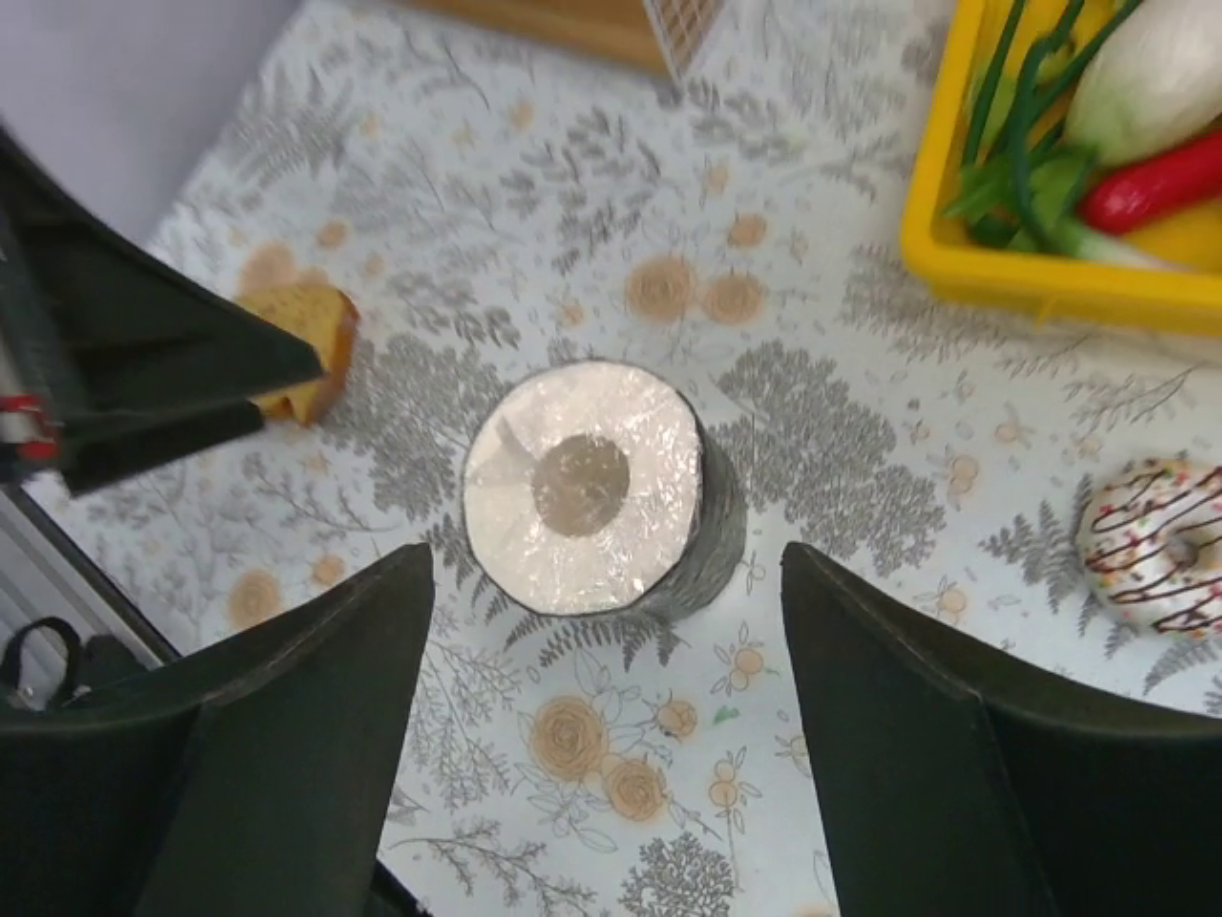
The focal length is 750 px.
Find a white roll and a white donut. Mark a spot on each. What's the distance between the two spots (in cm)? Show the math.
White roll: pixel (583, 463), depth ≈ 28.6 cm
White donut: pixel (1152, 524), depth ≈ 28.4 cm
Difference across the image ≈ 21.9 cm
Depth difference = 28.6 - 28.4 = 0.2 cm
Straight-line distance = sqrt(difference across the image^2 + depth difference^2) = sqrt(21.9^2 + 0.2^2) = 21.9 cm
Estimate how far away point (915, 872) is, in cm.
8.4
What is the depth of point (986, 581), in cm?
32.6
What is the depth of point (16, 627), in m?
0.512
